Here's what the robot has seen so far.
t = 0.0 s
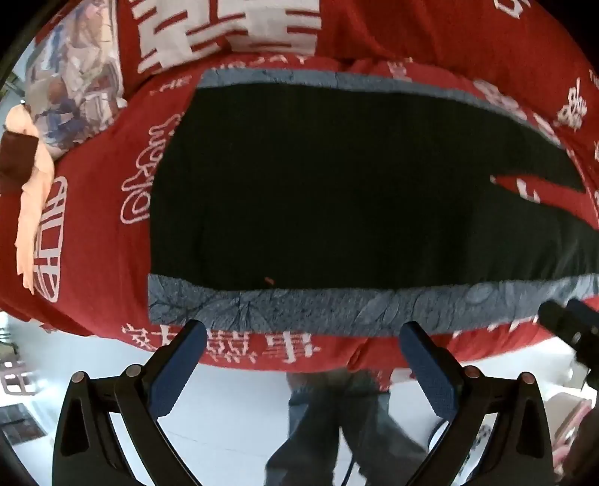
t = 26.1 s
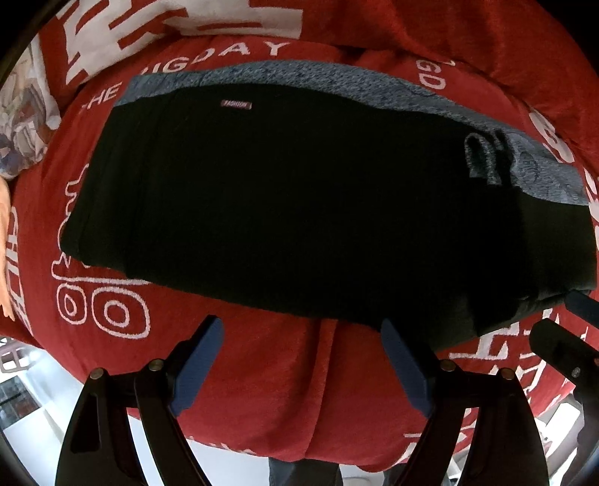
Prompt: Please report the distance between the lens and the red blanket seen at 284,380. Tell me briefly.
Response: 30.0 centimeters or so.

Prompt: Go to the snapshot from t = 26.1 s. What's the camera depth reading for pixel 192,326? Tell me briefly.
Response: Depth: 28.3 centimeters.

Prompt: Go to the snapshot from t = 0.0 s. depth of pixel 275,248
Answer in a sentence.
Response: It's about 22.1 centimeters away.

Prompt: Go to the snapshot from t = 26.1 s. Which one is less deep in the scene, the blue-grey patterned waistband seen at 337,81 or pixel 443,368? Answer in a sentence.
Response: I'd say pixel 443,368.

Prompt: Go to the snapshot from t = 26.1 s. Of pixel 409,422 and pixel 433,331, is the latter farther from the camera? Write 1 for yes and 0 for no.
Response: 0

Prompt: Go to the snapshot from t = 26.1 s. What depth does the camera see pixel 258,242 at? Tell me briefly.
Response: 25.3 centimeters from the camera.

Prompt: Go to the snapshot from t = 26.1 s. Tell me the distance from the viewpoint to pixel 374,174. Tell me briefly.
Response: 26.4 centimeters from the camera.

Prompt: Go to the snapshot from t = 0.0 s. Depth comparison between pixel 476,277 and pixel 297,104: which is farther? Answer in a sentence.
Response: It would be pixel 297,104.

